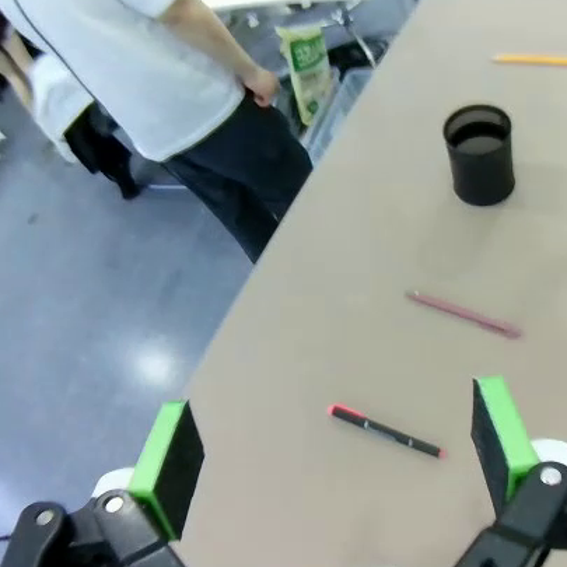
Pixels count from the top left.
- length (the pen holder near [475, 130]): 0.12 m
